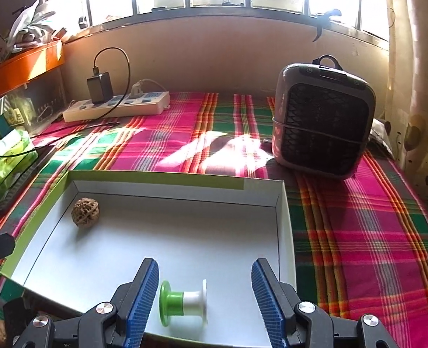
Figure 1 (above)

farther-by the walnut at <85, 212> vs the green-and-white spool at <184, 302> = 70 millimeters
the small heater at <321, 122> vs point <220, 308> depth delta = 78 millimeters
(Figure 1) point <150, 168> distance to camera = 283 millimeters
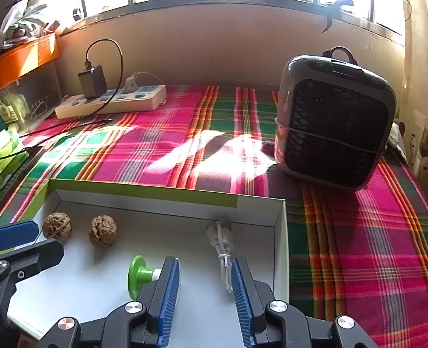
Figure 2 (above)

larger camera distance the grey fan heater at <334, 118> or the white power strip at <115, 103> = The white power strip
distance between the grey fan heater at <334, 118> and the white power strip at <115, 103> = 365 millimeters
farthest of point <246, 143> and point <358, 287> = Point <246, 143>
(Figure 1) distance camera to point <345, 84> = 197 millimeters
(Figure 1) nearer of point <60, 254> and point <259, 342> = Point <259, 342>
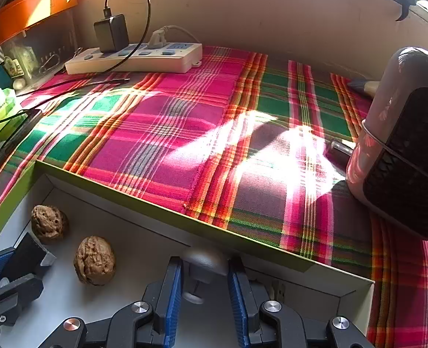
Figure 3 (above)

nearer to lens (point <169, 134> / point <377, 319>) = Point <377, 319>
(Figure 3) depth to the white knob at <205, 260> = 105 millimeters
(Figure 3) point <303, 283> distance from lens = 113 millimeters
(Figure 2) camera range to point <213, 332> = 126 millimeters
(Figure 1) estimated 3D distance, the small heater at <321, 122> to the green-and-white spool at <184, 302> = 218 millimeters
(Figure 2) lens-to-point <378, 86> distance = 151 millimeters
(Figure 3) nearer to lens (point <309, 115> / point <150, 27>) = Point <309, 115>
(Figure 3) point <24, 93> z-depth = 337 millimeters
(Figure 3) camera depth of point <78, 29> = 413 millimeters
